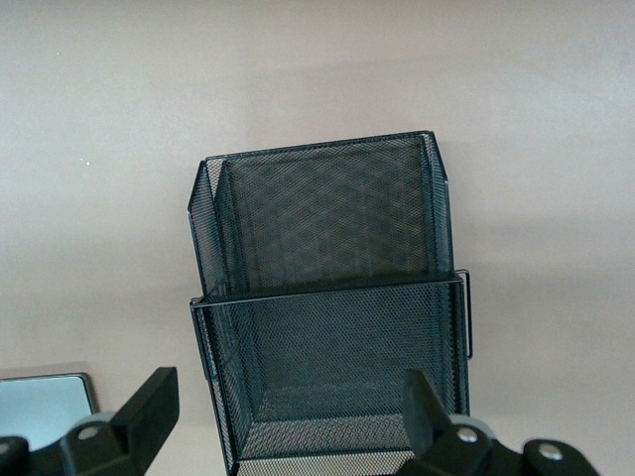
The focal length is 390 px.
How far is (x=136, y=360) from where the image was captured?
0.541m

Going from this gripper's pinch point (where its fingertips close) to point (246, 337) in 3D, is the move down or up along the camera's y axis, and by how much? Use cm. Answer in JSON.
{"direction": "down", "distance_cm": 6.6}

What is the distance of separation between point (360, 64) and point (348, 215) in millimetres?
177

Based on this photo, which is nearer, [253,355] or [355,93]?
[355,93]

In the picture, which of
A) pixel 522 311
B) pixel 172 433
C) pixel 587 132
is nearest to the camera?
pixel 587 132

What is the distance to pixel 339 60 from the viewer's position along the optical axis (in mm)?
446

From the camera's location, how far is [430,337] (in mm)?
495

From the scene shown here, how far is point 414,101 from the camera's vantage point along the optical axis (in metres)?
0.449

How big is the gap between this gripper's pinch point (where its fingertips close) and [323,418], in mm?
350

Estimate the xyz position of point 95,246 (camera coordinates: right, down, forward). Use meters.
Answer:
(-0.301, 0.009, 0.511)

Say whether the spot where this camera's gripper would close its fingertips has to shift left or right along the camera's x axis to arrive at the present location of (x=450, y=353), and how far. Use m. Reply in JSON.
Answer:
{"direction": "right", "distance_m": 0.139}

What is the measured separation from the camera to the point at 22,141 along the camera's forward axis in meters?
0.490

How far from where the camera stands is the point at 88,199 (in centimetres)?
49.9

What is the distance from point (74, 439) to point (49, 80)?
1.718ft

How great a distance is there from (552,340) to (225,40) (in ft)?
1.816

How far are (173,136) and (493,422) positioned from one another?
570 mm

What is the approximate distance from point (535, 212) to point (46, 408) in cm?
73.0

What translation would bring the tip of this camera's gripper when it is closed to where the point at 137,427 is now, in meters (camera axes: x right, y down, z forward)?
(-0.044, -0.003, -0.049)

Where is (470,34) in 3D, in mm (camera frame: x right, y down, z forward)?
(171, -233, 431)

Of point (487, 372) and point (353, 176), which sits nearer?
point (353, 176)

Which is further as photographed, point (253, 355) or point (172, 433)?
point (172, 433)

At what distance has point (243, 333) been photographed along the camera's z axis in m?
0.482

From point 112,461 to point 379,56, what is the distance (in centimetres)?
45.5

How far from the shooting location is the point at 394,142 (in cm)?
45.6

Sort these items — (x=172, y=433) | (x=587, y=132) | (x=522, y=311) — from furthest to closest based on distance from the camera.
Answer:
(x=172, y=433)
(x=522, y=311)
(x=587, y=132)

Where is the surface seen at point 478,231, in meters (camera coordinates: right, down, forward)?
(0.196, -0.010, 0.473)

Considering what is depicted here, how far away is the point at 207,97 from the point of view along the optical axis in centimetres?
46.4
